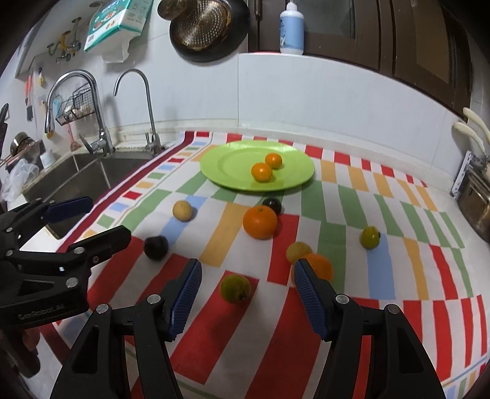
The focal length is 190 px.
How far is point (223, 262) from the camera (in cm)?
19.7
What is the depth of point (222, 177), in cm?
31.1
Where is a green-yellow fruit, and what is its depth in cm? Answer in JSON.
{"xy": [235, 288], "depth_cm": 15.1}
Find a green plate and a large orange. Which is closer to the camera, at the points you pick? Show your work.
Green plate: at (227, 165), depth: about 36.1 cm
Large orange: at (259, 219), depth: about 20.9 cm
Comparison: 20.9 < 36.1
Closer: large orange
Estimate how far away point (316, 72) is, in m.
0.328
